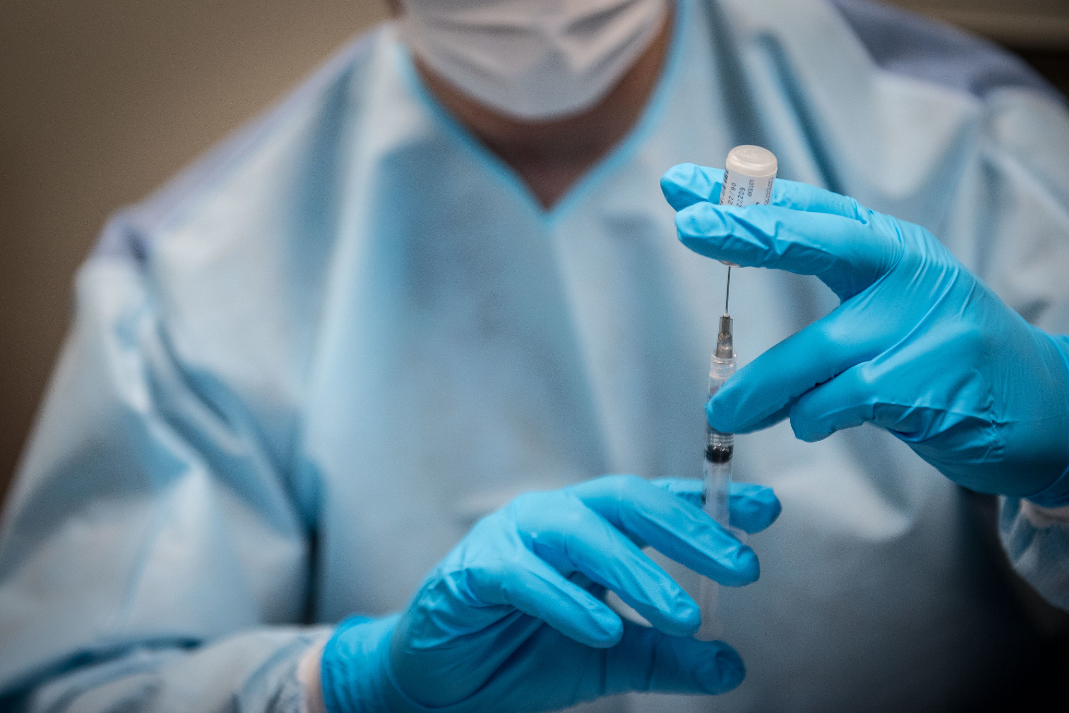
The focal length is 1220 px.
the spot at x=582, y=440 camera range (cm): 58.0
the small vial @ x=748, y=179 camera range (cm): 40.3
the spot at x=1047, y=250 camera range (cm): 53.6
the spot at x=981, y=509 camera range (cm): 54.8
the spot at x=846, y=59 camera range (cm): 57.4
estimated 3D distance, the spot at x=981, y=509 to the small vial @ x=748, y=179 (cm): 23.3
